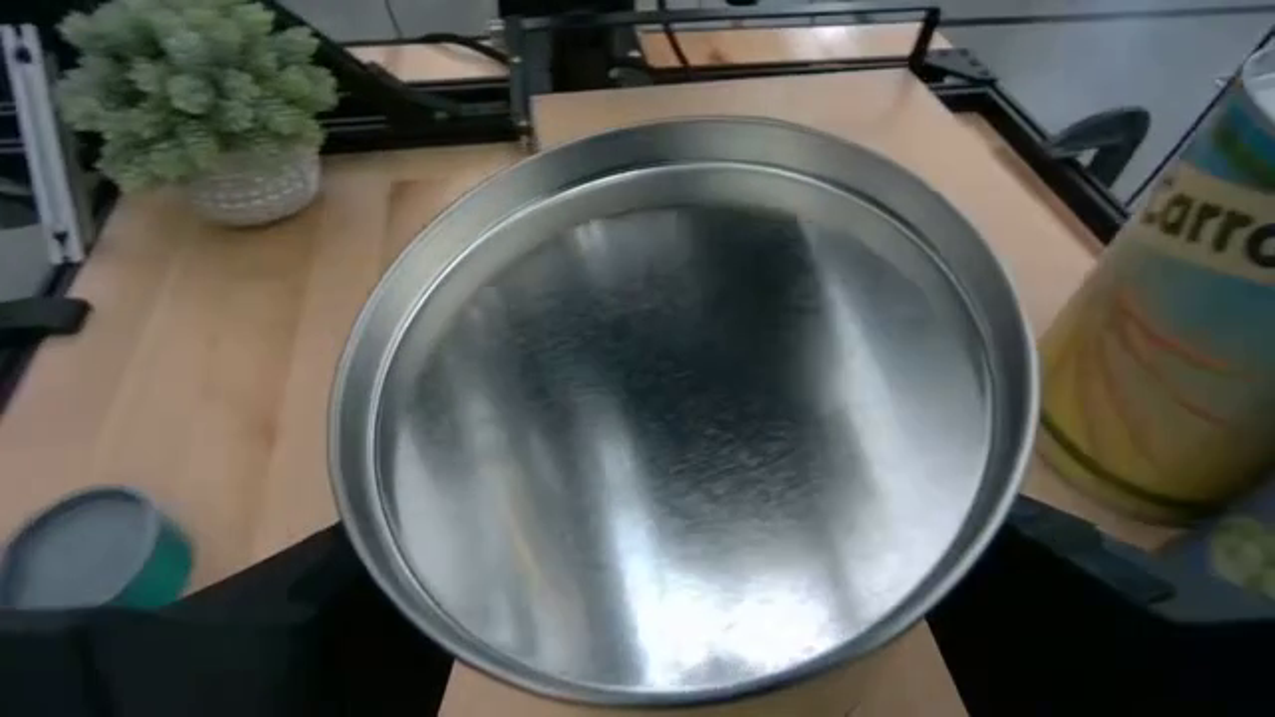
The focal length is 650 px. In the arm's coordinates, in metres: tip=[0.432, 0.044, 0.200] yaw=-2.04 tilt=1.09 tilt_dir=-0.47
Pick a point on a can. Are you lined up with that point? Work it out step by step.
Can: at (1158, 345)
Where the gripper would land if it went straight down: (694, 473)
Offset right in the picture ≈ 0.110 m
Offset up in the picture ≈ 0.044 m
Picture right, in the arm's axes = (cos(yaw), sin(yaw)) = (cos(-2.04), sin(-2.04)) = (-0.452, -0.892)
Picture up, in the arm's axes = (-sin(yaw), cos(yaw)) = (0.892, -0.452)
Move = offset right * picture right + offset up * picture up = 0.110 * (-0.452, -0.892) + 0.044 * (0.892, -0.452) = (-0.010, -0.118) m
New position = tip + move = (0.432, 0.044) + (-0.010, -0.118) = (0.422, -0.074) m
Length of the move = sqrt((-0.010)^2 + (-0.118)^2) = 0.118 m
Lined up (within 0.02 m)? 0.118 >= 0.02, so no
